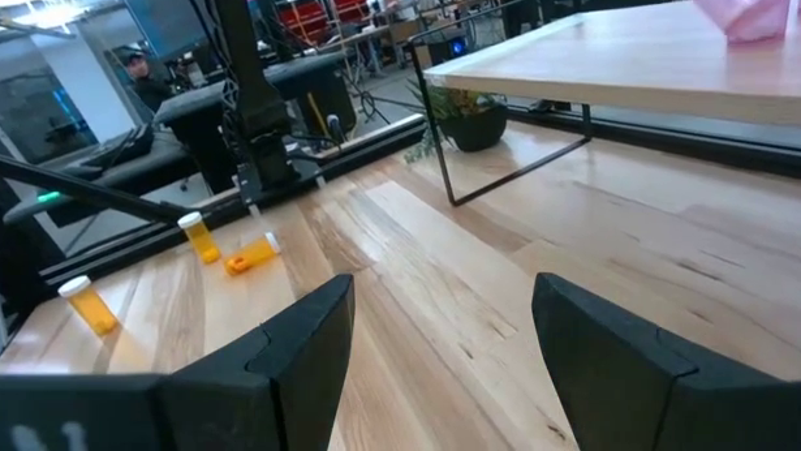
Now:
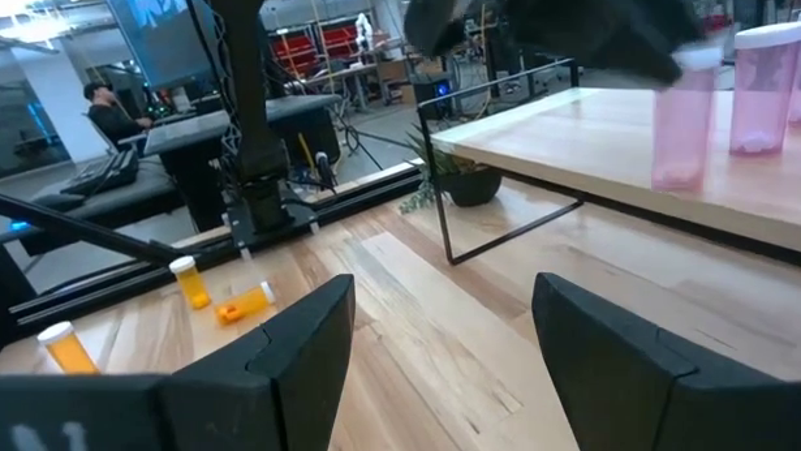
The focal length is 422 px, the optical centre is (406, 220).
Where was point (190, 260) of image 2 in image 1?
[197, 215]
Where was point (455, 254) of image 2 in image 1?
[457, 196]
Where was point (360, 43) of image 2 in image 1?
[371, 5]
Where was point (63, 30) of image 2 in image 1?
[77, 14]
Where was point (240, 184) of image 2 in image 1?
[244, 141]
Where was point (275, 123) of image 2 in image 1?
[281, 83]
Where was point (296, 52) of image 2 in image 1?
[307, 20]
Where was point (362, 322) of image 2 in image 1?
[364, 265]
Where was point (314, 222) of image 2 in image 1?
[320, 176]
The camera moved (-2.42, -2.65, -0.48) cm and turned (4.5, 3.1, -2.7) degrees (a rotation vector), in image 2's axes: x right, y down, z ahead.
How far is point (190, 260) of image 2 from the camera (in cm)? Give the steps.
In image 1: (197, 215)
Lens distortion: small
With the camera's turn undone = (197, 215) rotated by (-4.5, -3.1, 2.7) degrees = (167, 238)
Shift in x = 167 − 190 = -23 px
Pixels from centre = 167 − 406 = -239 px
Depth = (focal length × move right − pixels from centre × move ahead) ÷ shift = (422 × (-2.42) − (-239) × (-0.48)) ÷ (-23) = (-1021.24 − 114.72) ÷ (-23) = -1135.96 ÷ (-23) = 49.4 cm
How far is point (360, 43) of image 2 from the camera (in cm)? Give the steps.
In image 1: (371, 5)
Lens distortion: small
With the camera's turn undone = (371, 5) rotated by (-4.5, -3.1, 2.7) degrees = (359, 42)
Shift in x = 359 − 360 = -1 px, too small to triangulate
Estimated depth ≈ 401.4 cm
